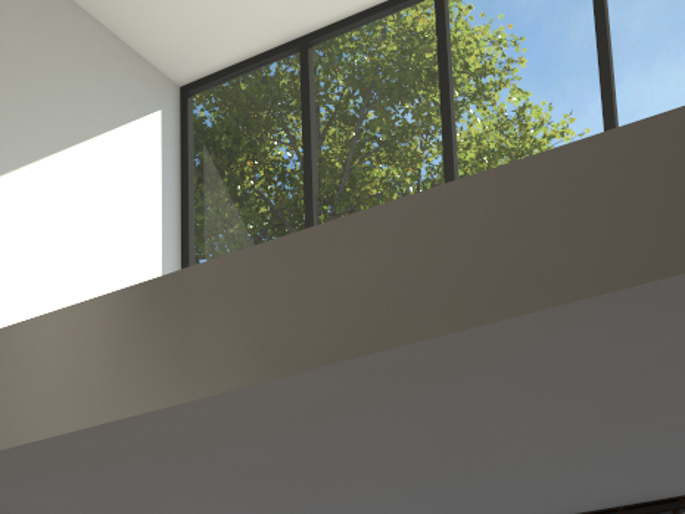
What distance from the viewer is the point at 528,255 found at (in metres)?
3.90

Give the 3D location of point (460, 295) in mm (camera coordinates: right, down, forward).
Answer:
(358, 119, 3970)

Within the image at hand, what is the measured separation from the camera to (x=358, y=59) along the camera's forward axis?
25.2 ft

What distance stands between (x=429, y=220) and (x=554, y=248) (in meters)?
0.45

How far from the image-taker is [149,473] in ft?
16.7

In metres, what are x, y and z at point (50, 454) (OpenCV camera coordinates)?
(-1.12, 0.74, 4.81)

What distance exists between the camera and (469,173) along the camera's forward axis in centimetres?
701

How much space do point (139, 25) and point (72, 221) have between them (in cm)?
138

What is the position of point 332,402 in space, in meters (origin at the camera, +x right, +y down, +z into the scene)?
(-0.03, 0.50, 4.43)

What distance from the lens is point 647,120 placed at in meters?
3.87

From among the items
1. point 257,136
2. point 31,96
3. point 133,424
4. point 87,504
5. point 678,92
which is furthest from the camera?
point 257,136

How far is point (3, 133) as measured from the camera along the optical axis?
671cm

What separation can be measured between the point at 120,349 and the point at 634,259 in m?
1.88

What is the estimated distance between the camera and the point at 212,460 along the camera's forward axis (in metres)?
4.95

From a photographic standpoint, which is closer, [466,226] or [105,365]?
[466,226]

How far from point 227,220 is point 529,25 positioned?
1999 mm

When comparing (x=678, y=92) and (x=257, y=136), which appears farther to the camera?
(x=257, y=136)

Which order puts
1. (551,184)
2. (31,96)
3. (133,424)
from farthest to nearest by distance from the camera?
(31,96) > (133,424) > (551,184)

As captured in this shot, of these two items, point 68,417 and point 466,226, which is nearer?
point 466,226

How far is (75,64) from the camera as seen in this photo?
7433 mm

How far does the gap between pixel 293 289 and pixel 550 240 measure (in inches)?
35.1

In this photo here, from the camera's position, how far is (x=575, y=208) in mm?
3882

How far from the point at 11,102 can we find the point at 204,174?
1.48 metres
